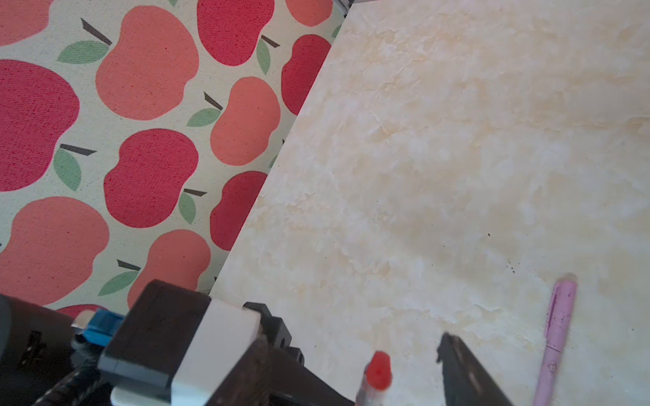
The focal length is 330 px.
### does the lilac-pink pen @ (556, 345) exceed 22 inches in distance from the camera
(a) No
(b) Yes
a

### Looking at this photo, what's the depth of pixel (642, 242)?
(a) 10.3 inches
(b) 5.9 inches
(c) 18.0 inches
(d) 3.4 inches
a

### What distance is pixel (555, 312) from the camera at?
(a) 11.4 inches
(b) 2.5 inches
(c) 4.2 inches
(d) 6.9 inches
a

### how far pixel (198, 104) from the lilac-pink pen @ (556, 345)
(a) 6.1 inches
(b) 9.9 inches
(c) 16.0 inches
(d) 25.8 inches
d

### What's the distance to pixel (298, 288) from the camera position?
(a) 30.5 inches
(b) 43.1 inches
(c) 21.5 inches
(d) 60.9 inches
c

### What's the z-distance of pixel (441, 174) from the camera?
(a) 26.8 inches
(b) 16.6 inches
b

